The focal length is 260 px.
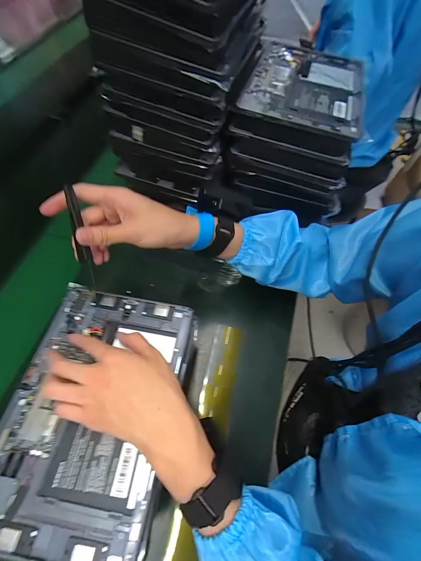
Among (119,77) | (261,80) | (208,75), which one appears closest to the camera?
(208,75)

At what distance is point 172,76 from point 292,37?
1000 millimetres

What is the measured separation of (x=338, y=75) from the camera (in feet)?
1.39

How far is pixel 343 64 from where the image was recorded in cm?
44.3

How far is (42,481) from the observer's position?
25.1cm

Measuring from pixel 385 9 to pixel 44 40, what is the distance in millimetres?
1055

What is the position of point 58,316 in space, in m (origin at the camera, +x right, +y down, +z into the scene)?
(-0.193, 0.046, 0.334)

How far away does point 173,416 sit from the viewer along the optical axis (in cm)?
23.2

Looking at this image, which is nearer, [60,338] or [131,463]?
[131,463]

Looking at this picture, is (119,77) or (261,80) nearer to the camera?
(119,77)

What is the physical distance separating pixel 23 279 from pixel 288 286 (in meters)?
0.47

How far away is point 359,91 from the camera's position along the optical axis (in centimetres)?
40.3

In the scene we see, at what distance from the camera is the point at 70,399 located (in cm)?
24.7

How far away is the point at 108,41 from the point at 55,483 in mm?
471

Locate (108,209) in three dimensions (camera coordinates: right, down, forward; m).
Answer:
(-0.112, -0.079, 0.289)

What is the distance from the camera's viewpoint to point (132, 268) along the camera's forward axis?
48.0cm

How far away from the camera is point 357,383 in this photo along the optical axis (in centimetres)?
34.5

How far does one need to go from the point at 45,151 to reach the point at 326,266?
866 millimetres

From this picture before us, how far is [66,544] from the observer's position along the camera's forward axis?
0.23 metres

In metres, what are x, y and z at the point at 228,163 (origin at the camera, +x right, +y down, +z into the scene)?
(0.028, -0.185, 0.415)

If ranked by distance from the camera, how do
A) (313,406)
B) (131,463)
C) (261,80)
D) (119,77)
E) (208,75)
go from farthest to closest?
(313,406) → (261,80) → (119,77) → (208,75) → (131,463)

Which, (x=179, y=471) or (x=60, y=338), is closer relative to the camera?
(x=179, y=471)

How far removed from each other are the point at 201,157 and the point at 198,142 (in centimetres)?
2.3
